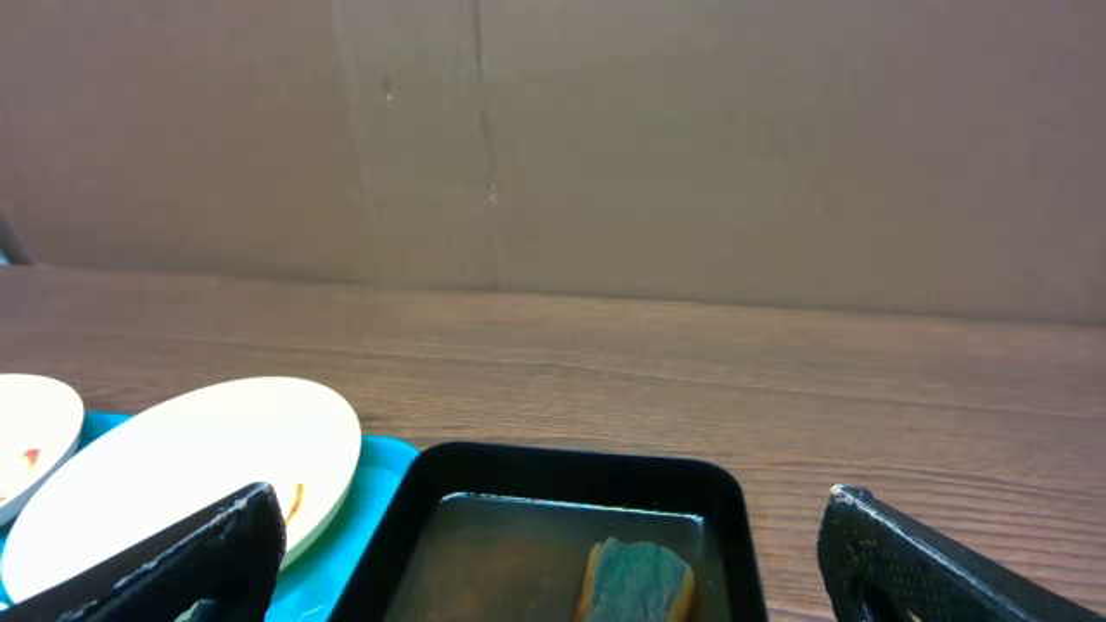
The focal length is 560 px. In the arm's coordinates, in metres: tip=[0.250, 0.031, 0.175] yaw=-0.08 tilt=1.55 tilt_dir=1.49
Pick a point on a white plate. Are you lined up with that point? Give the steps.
White plate: at (260, 429)
Spot straight below the gripper: below the image
Gap right in the image ≈ -0.204 m
Gap up in the image ≈ 0.241 m
Image right, in the arm's axes = (cos(yaw), sin(yaw)) = (cos(-0.08), sin(-0.08)) = (0.997, -0.080)
Image up, in the arm's axes = (-sin(yaw), cos(yaw)) = (0.080, 0.997)
Move = gap right * image right + gap up * image up = -0.204 * (0.997, -0.080) + 0.241 * (0.080, 0.997) = (-0.184, 0.257) m
New position = tip + move = (0.250, 0.031) + (-0.184, 0.257) = (0.066, 0.288) m
Distance to move = sqrt((-0.184)^2 + 0.257^2) = 0.316 m
Lined up (within 0.02 m)? 0.316 >= 0.02, so no
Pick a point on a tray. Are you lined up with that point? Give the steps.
Tray: at (502, 512)
Spot straight below the gripper: below the image
Gap right in the image ≈ -0.031 m
Gap up in the image ≈ 0.179 m
Image right, in the arm's axes = (cos(yaw), sin(yaw)) = (cos(-0.08), sin(-0.08)) = (0.997, -0.080)
Image up, in the arm's axes = (-sin(yaw), cos(yaw)) = (0.080, 0.997)
Move = gap right * image right + gap up * image up = -0.031 * (0.997, -0.080) + 0.179 * (0.080, 0.997) = (-0.017, 0.181) m
New position = tip + move = (0.250, 0.031) + (-0.017, 0.181) = (0.233, 0.212) m
Distance to move = sqrt((-0.017)^2 + 0.181^2) = 0.182 m
Lined up (within 0.02 m)? 0.182 >= 0.02, so no
